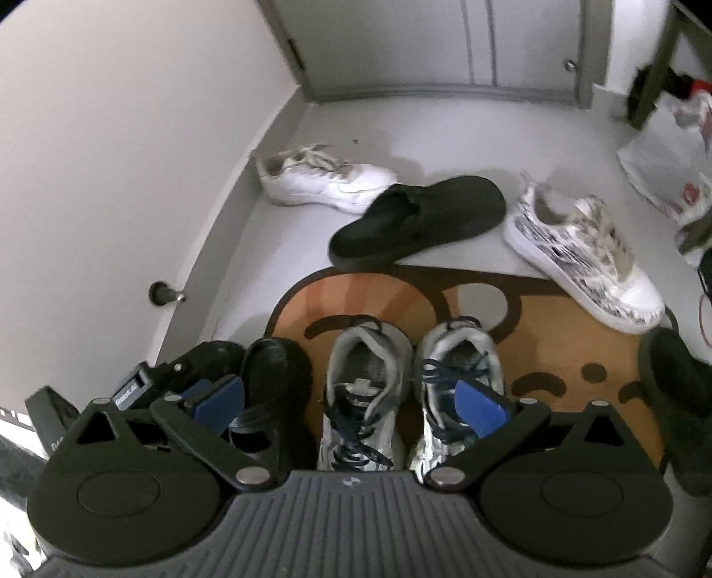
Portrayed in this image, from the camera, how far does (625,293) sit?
328 millimetres

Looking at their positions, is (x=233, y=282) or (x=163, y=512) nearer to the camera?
(x=163, y=512)

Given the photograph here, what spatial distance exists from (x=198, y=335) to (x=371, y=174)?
417 millimetres

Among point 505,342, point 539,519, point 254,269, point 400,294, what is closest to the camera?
point 539,519

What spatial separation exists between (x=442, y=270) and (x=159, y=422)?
455 mm

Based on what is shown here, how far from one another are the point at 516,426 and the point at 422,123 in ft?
2.36

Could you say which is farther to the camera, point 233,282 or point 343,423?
point 233,282

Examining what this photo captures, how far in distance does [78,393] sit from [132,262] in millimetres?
219

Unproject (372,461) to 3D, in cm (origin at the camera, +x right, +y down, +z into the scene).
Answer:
(2.1, 16.3, 31.1)

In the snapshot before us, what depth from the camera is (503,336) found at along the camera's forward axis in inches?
16.33

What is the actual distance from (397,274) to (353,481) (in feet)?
1.49

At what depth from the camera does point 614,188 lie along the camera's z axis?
1.474 ft

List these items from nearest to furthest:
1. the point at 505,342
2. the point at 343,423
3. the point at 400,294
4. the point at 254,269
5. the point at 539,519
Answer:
the point at 539,519
the point at 343,423
the point at 505,342
the point at 400,294
the point at 254,269

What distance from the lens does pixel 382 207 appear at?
49.4 centimetres

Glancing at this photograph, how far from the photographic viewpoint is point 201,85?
1.545 ft

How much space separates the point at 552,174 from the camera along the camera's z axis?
1.640ft

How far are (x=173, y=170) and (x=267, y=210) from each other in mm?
224

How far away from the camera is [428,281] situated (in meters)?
0.48

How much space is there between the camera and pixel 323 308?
512 mm

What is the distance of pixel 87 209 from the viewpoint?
33.8cm

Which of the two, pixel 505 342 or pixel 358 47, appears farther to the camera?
pixel 358 47

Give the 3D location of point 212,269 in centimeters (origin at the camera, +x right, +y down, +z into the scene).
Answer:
(-25.9, -6.0, 57.5)

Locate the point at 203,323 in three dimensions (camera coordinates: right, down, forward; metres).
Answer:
(-0.273, 0.039, 0.567)
